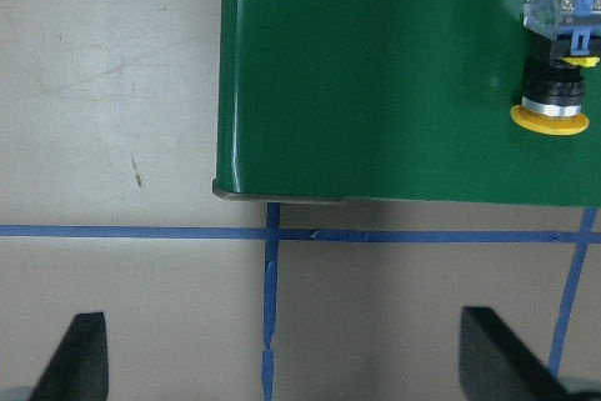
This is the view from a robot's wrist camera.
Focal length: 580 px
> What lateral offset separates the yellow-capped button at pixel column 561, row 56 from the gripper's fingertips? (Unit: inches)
For the yellow-capped button at pixel column 561, row 56: 6.2 in to the right.
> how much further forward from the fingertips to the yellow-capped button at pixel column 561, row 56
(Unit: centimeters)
It's 15.3 cm.
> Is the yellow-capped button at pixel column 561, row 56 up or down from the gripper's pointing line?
In the gripper frame, pointing straight at the yellow-capped button at pixel column 561, row 56 requires the gripper to move up.
